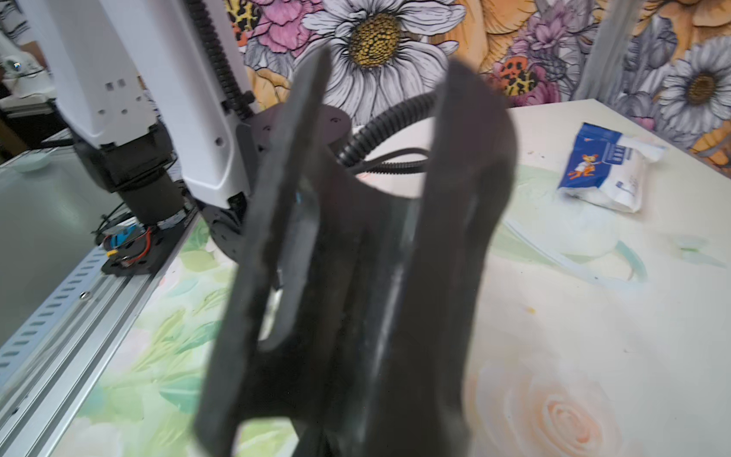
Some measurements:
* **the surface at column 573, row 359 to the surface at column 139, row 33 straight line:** 35.5 centimeters
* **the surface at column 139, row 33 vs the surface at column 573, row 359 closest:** the surface at column 139, row 33
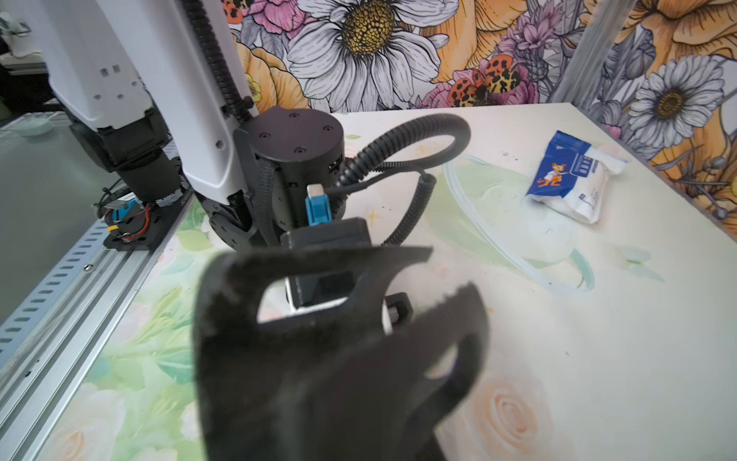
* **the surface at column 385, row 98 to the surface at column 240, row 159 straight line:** 47.7 centimeters
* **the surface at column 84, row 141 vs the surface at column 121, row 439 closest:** the surface at column 121, row 439
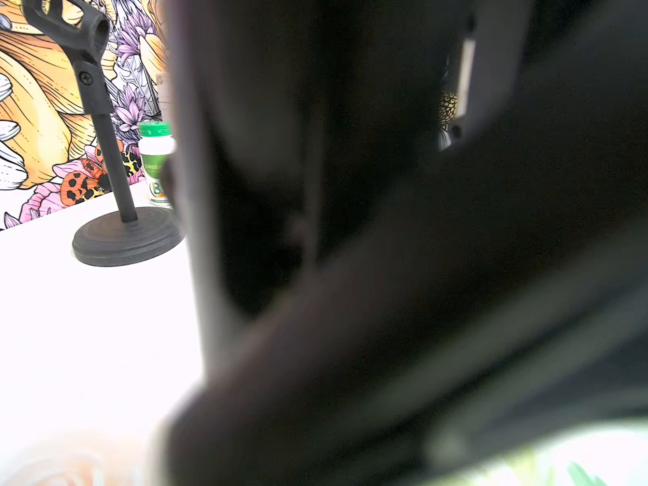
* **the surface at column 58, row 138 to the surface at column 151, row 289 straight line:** 33.5 centimeters
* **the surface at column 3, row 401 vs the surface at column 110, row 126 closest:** the surface at column 3, row 401
